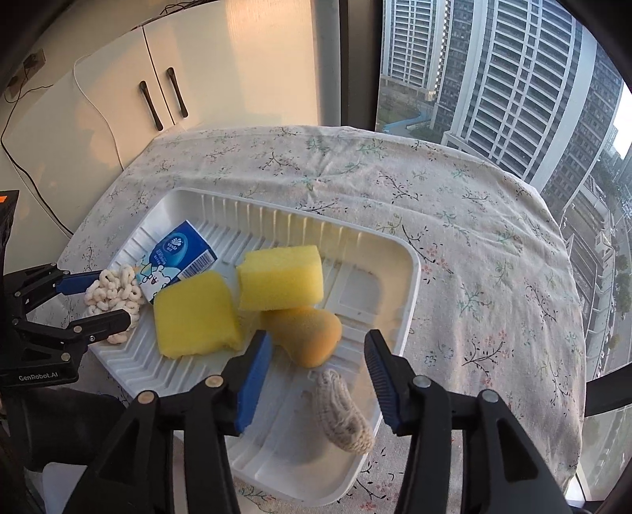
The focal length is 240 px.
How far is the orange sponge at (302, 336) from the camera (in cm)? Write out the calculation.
Real size ~ 3.8 cm
Endpoints: (299, 307), (306, 368)
Apparent size = sqrt((306 - 299)**2 + (368 - 307)**2) = 61 px
Depth = focal length * real size / apparent size = 240 * 3.8 / 61 = 15.0 cm
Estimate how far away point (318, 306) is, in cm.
18.7
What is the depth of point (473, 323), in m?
0.171
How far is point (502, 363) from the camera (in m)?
0.150
